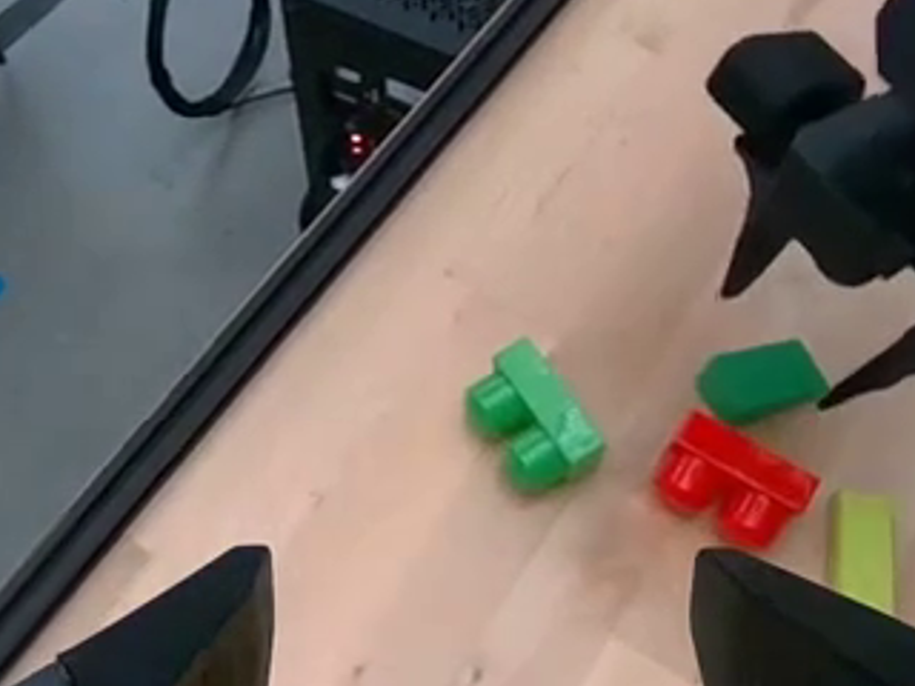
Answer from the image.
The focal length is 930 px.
[request] Whats the length of the long green brick at (527, 413)
[centimeters] A rough figure will do. Write numbers in words.
[reply] Six centimetres.
[request] Tell me how far into the scene the long green brick at (527, 413) sits, measured from the camera. [centimeters] A rough figure will do. Write numbers in words.
[reply] Forty-three centimetres.
